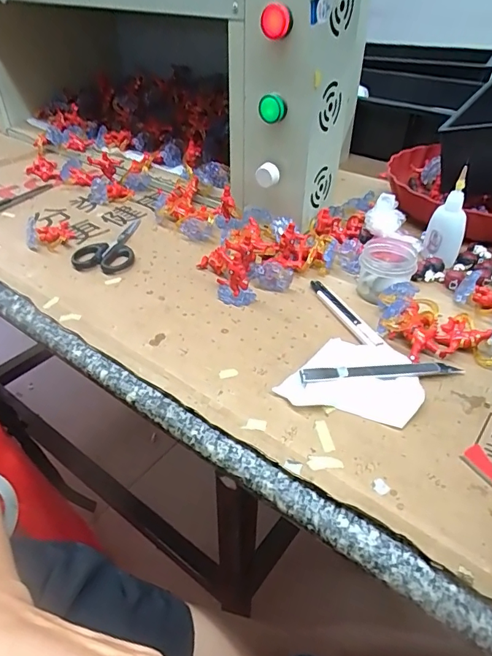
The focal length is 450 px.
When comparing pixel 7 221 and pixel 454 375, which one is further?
pixel 7 221

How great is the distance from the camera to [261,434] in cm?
32.4

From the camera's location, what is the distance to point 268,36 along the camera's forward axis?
475mm

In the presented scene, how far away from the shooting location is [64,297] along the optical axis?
1.519 feet

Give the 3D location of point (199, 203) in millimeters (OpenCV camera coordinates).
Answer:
(-67, -178, 650)

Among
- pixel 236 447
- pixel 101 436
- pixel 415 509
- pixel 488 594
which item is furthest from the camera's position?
pixel 101 436

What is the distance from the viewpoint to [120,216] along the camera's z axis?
62.0cm

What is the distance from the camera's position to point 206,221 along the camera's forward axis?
0.546m

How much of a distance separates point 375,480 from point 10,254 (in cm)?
47.2

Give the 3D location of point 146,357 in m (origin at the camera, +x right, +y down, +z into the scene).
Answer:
(-0.086, 0.026, 0.390)

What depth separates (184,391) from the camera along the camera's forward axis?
358 millimetres

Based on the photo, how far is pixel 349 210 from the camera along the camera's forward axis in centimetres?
58.5

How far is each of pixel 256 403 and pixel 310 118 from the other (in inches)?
13.28

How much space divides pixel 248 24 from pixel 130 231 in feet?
0.884

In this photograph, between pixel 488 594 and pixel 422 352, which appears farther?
pixel 422 352

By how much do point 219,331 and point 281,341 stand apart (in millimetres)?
57

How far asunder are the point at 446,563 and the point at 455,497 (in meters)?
0.046

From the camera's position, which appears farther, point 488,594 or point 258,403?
point 258,403

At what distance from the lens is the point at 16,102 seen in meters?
0.911

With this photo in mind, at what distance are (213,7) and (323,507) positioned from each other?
1.708 ft

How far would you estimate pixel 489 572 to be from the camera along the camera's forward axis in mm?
252

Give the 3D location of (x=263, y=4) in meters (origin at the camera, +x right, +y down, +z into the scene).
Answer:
(0.018, -0.333, 0.467)

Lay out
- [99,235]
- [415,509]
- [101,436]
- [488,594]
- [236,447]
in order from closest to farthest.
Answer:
[488,594]
[415,509]
[236,447]
[99,235]
[101,436]
